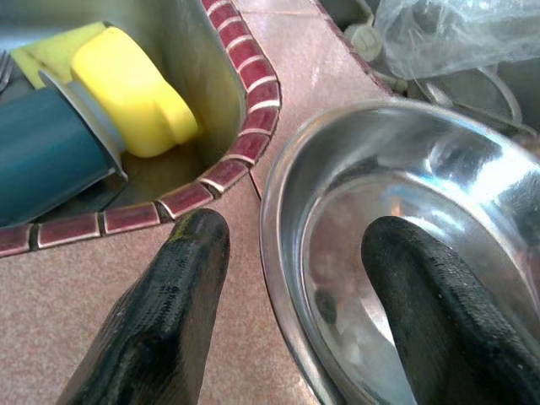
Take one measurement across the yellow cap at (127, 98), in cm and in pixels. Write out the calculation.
Real size: about 4.9 cm
Edges: (108, 113), (160, 74)
Size in pixels = sqrt((160 - 108)^2 + (113 - 74)^2) = 65 px
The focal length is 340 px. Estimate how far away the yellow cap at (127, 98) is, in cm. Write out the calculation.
Depth = focal length * real size / size in pixels = 340 * 4.9 / 65 = 25.6 cm
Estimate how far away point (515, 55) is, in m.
0.394
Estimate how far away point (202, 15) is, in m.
0.226
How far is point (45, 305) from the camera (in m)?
0.098
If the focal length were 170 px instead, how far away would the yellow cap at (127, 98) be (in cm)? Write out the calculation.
Depth = focal length * real size / size in pixels = 170 * 4.9 / 65 = 12.8 cm
